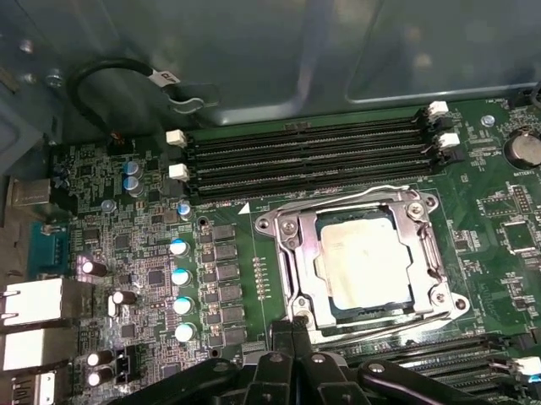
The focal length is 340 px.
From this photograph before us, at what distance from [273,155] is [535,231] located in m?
0.152

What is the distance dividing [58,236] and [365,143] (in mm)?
174

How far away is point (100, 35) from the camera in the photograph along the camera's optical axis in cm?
13.1

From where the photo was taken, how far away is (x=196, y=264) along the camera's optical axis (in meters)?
0.173

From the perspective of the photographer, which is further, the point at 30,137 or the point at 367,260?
the point at 367,260

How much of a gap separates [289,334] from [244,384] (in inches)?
1.27

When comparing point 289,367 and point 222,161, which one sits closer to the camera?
point 289,367

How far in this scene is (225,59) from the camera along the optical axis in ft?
0.507

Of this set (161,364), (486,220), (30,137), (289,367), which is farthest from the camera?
(486,220)

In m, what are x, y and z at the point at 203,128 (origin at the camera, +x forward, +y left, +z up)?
(0.197, 0.038, 0.046)

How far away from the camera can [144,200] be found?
18.3cm

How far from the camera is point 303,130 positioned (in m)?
0.194

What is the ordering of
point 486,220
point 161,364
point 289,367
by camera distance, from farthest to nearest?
1. point 486,220
2. point 161,364
3. point 289,367

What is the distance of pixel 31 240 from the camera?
0.162 metres

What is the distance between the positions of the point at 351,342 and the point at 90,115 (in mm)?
166

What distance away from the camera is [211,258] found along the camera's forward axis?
173 mm

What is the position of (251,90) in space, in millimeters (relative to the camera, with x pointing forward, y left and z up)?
(179, 9, 62)

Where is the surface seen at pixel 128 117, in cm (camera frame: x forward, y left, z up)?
(17.8, 7.5, 4.7)

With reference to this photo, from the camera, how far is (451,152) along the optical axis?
0.591 ft

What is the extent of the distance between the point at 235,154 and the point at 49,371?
134 mm

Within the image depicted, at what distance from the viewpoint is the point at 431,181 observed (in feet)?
0.630

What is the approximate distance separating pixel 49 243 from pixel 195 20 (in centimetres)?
12.7

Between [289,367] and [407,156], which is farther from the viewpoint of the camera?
[407,156]
